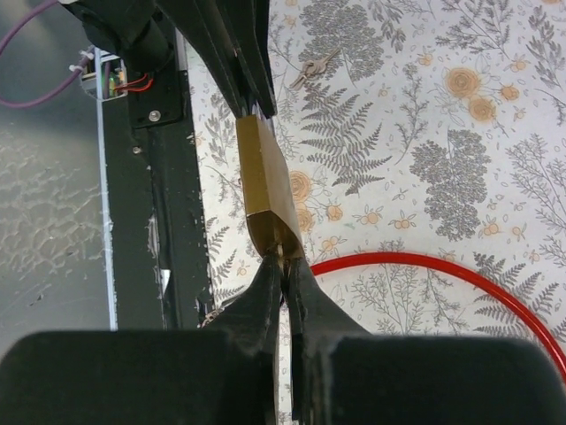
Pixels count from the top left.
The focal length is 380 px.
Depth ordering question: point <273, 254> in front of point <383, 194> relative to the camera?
Yep.
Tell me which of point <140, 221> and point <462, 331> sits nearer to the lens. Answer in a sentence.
Comparing point <140, 221> with point <462, 331>, the nearer to the camera is point <462, 331>.
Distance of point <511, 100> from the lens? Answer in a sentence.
The estimated depth of point <511, 100> from the camera is 17.5 in.
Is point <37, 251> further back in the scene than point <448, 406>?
Yep.
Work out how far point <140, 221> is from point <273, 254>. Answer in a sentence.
Measured in 3D, the distance from point <140, 221> to point <273, 254> is 14.8 in.
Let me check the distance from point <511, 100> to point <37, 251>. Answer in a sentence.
The distance from point <511, 100> to point <37, 251> is 24.0 in.
